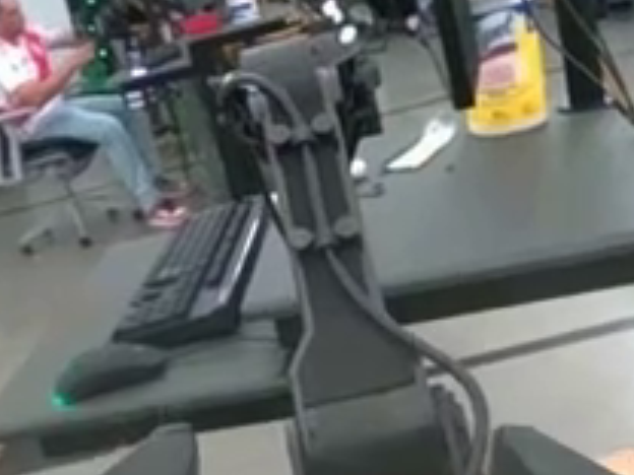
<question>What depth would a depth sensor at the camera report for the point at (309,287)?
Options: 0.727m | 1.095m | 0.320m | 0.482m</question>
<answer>0.482m</answer>
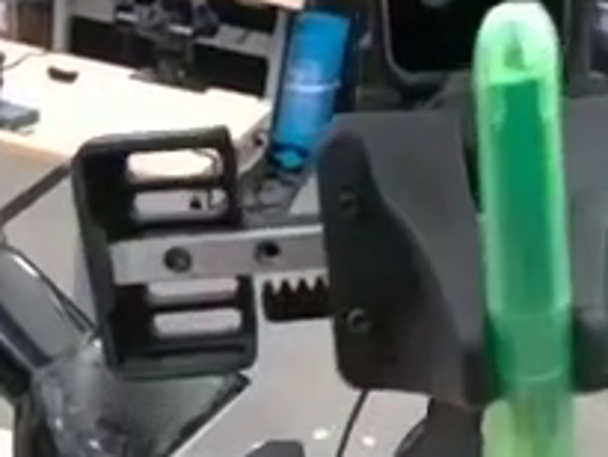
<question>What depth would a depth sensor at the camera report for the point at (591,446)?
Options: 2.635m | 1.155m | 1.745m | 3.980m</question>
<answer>2.635m</answer>
